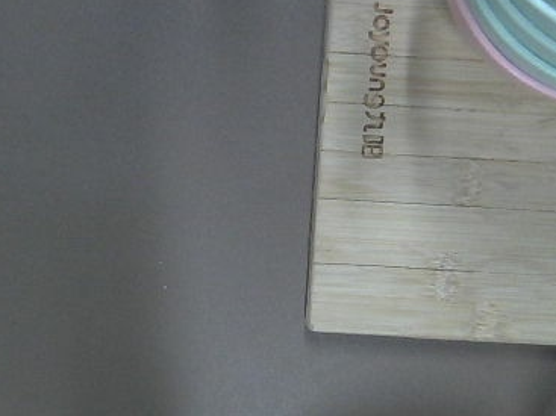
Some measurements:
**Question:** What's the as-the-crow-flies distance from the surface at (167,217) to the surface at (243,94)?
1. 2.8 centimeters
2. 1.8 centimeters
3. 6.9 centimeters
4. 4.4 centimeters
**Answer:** 3.

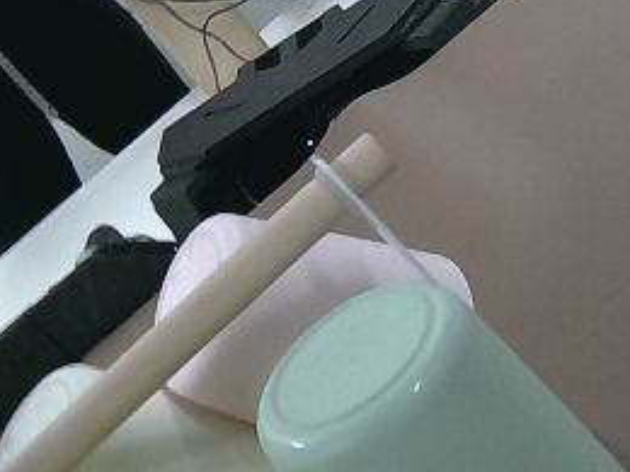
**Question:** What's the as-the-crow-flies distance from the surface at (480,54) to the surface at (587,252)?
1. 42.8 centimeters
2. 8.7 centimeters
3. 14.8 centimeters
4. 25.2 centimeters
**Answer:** 4.

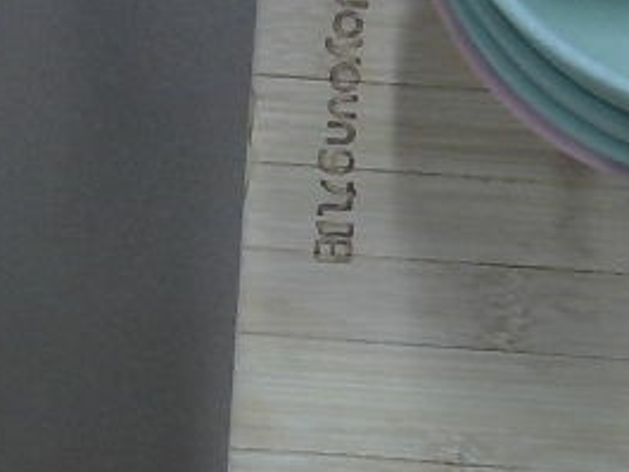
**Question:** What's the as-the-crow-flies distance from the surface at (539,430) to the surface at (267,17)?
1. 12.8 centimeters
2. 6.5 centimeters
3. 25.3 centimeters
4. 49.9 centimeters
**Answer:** 1.

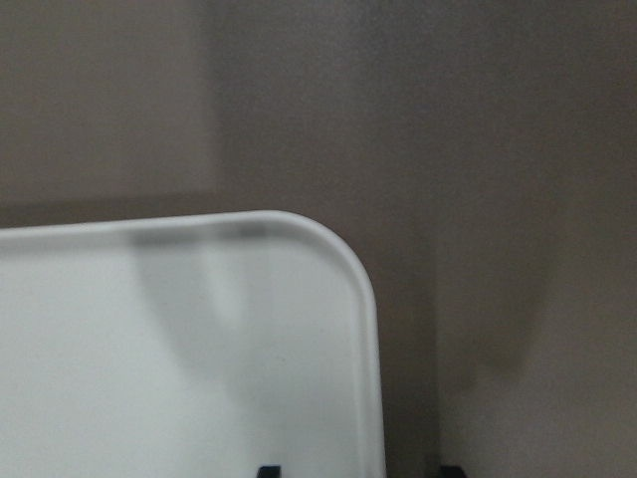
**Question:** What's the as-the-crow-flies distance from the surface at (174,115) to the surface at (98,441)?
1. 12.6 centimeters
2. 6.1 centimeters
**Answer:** 1.

